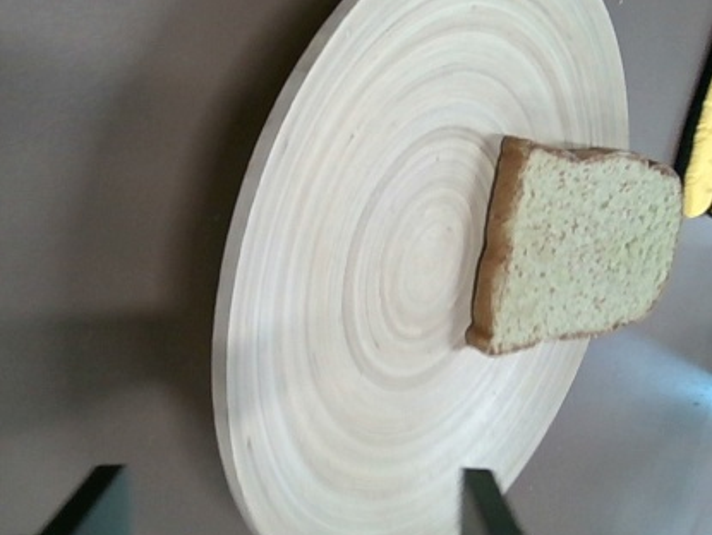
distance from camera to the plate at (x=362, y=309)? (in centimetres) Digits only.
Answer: 30.9
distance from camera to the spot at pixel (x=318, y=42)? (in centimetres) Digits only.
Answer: 21.1
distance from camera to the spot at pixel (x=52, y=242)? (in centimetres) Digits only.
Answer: 20.6
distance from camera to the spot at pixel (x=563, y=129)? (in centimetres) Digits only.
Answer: 37.7
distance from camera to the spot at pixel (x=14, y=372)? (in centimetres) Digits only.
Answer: 20.8
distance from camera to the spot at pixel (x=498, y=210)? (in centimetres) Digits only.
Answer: 35.8
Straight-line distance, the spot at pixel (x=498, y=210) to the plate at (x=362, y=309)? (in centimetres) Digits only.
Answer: 10.1
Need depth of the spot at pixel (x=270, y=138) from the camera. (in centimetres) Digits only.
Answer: 20.7
